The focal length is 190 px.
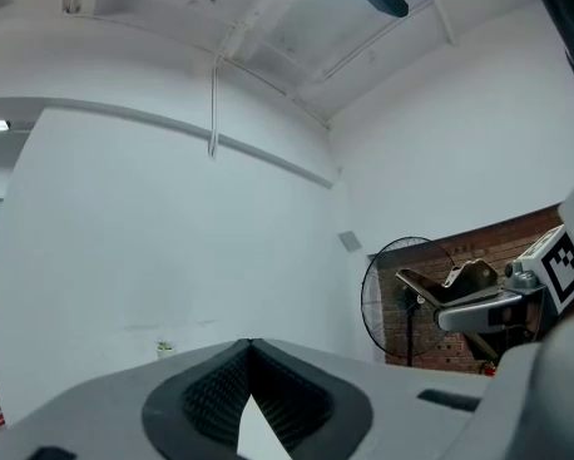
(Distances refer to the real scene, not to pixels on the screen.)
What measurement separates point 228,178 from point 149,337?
97.8 cm

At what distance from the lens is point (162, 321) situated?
647mm

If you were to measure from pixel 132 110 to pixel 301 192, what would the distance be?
1.321 metres

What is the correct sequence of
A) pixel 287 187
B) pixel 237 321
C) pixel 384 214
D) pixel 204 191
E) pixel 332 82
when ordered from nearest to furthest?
pixel 237 321, pixel 204 191, pixel 287 187, pixel 384 214, pixel 332 82

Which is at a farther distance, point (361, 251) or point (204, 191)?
point (361, 251)

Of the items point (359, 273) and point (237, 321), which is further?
point (359, 273)

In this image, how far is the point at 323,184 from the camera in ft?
6.156

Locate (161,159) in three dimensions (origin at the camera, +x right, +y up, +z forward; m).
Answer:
(-0.658, 0.400, 0.854)

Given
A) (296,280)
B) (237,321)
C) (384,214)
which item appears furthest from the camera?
(384,214)

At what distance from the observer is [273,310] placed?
107.0 centimetres

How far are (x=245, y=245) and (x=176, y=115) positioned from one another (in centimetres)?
89.4

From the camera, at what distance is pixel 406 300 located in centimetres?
122.2

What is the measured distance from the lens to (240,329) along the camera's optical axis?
0.888m

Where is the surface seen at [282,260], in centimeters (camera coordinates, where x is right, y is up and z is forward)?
(-2.6, -19.6, 123.1)

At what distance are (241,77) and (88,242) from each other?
5.995 ft

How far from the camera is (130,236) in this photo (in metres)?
0.658

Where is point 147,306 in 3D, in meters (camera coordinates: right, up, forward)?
(-0.586, -0.325, 0.624)

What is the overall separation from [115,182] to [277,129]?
1.311 meters

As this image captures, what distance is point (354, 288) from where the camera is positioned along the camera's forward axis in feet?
5.641

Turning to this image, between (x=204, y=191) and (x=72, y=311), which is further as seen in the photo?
(x=204, y=191)

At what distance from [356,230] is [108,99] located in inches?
82.23

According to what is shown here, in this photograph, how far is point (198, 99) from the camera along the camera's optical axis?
108.6 centimetres

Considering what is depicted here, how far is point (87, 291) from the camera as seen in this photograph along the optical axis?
466 mm
